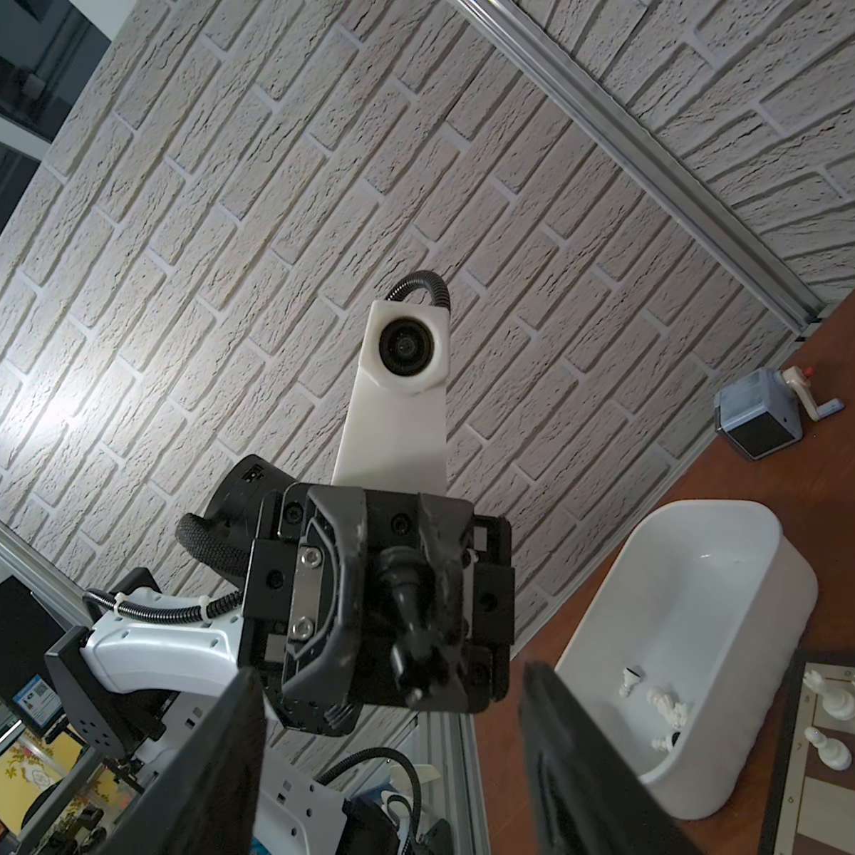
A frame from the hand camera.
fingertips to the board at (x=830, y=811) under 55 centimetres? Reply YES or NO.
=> YES
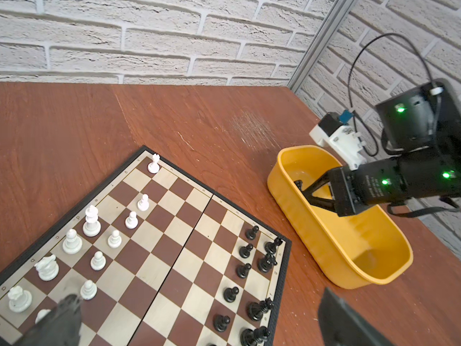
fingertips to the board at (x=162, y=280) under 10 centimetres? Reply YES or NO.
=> NO
